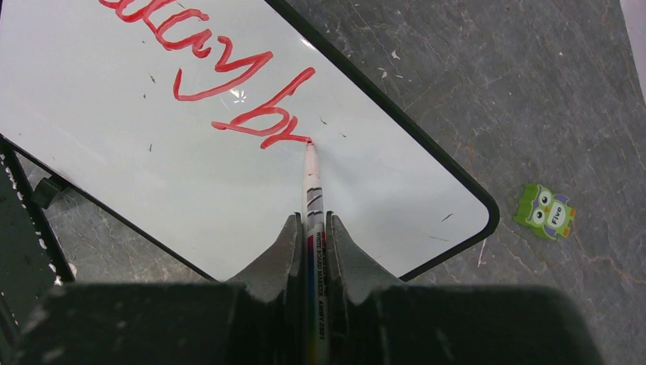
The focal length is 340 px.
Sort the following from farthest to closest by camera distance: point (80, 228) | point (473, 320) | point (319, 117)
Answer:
point (80, 228) > point (319, 117) > point (473, 320)

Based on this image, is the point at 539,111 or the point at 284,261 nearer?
the point at 284,261

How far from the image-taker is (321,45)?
6.45 inches

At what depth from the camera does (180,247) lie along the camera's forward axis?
0.873 ft

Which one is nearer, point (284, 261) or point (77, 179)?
point (284, 261)

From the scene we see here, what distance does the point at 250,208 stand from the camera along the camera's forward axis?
0.229 m

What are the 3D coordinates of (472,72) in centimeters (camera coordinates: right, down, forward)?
(17.0, -12.5, 38.3)

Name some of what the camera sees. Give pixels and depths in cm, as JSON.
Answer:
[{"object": "red-and-white marker pen", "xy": [311, 183], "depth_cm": 16.0}, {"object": "whiteboard", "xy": [147, 167], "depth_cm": 22.7}]

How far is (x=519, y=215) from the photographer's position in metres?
0.398

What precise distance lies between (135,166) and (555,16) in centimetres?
49.9

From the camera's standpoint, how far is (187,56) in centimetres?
17.8

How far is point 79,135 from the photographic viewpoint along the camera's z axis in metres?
0.223

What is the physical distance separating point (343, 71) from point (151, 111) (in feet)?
0.390

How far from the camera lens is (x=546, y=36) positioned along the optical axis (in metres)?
0.414

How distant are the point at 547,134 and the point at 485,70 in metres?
0.118

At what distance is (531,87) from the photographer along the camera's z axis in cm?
40.8

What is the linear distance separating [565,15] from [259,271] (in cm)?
52.3

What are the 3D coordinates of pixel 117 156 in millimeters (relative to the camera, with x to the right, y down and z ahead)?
(-139, -18, 226)
